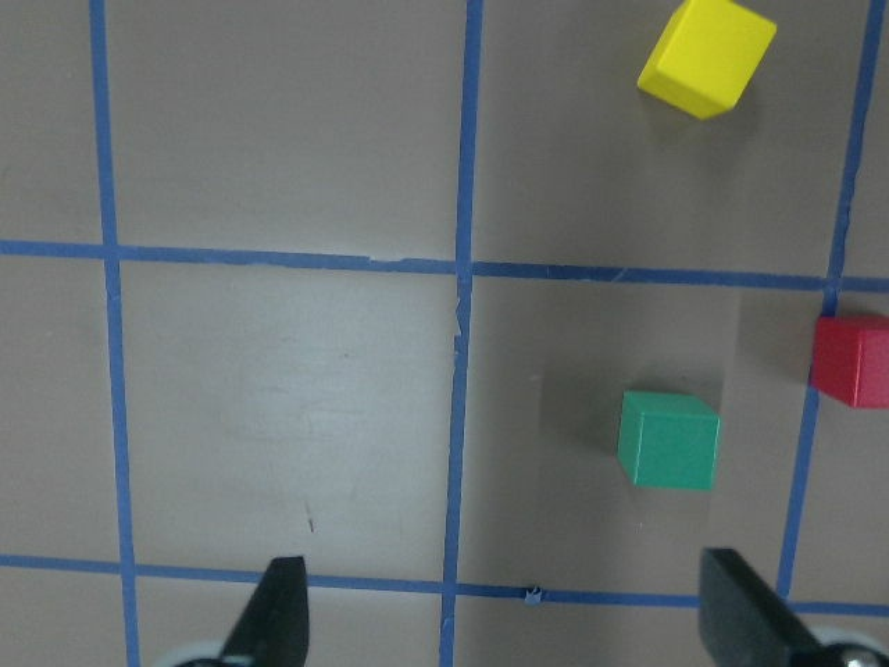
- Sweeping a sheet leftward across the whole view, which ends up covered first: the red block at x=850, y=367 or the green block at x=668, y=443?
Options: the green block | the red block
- the red block
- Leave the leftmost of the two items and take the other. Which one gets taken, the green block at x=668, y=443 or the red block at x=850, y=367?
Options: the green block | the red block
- the red block
